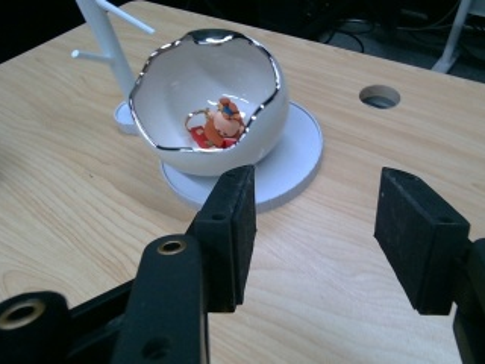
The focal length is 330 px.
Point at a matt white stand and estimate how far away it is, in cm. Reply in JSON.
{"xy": [97, 21], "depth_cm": 30.3}
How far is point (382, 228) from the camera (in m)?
0.102
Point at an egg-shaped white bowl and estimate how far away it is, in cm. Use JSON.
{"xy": [214, 64], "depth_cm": 33.0}
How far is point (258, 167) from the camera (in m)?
0.318
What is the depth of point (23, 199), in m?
0.329
